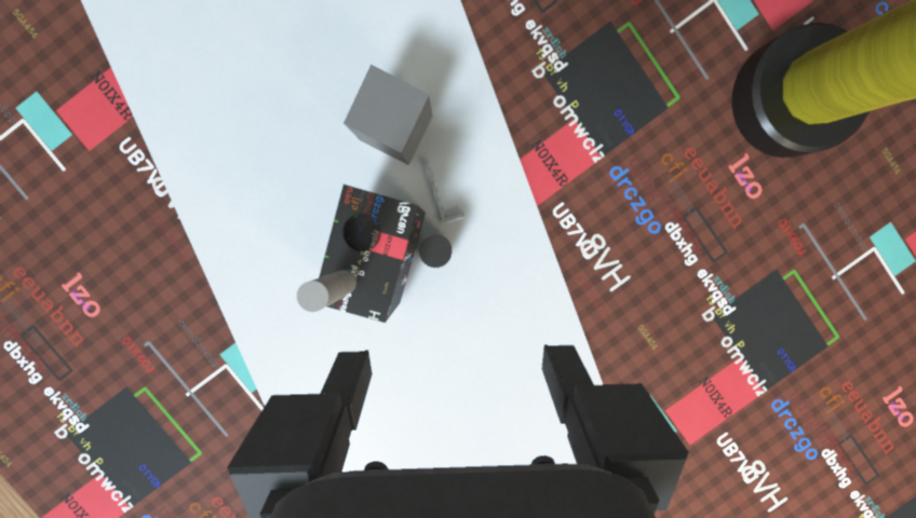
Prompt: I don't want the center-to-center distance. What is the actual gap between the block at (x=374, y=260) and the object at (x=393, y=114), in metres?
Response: about 0.030 m

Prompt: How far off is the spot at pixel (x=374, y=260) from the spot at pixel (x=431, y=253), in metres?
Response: about 0.046 m

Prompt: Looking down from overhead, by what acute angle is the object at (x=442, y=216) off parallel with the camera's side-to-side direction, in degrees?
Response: about 73°

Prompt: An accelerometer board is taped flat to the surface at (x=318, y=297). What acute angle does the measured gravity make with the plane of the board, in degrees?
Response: about 90°

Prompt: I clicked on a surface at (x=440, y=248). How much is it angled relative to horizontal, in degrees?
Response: about 0°

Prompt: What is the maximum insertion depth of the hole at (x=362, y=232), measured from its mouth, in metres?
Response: about 0.009 m

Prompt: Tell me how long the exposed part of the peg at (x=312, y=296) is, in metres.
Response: about 0.047 m

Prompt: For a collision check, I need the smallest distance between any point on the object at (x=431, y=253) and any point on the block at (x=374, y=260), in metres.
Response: about 0.005 m

